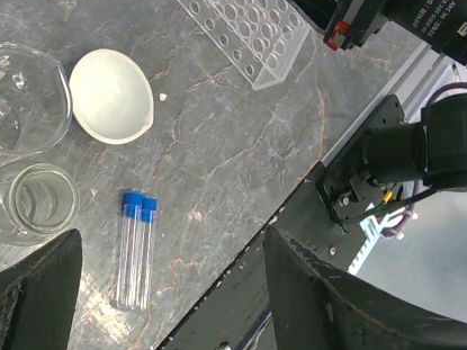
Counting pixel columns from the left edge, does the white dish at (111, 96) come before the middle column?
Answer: yes
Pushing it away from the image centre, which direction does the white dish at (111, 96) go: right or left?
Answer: left
